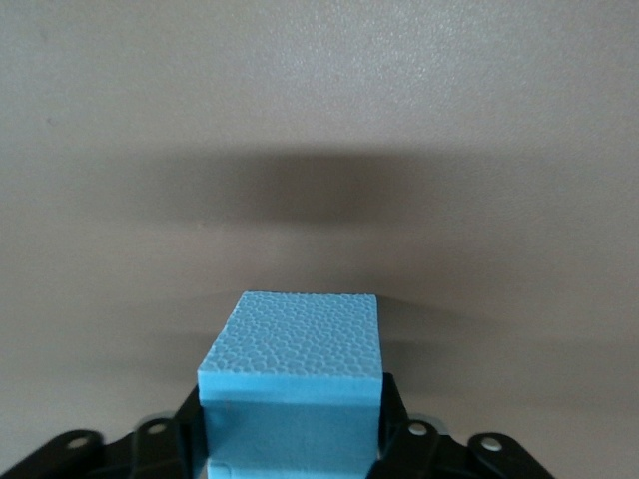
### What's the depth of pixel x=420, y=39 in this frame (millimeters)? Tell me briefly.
The z-distance from the camera to pixel x=420, y=39 is 135 mm.

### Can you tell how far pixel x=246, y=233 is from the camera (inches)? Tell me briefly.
The camera is separated from pixel x=246, y=233 by 6.5 in.

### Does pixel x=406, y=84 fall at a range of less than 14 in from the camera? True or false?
True.

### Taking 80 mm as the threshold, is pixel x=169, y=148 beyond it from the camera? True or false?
True.

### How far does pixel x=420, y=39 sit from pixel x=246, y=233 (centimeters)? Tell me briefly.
The direct distance between pixel x=246, y=233 and pixel x=420, y=39 works out to 10.0 cm.

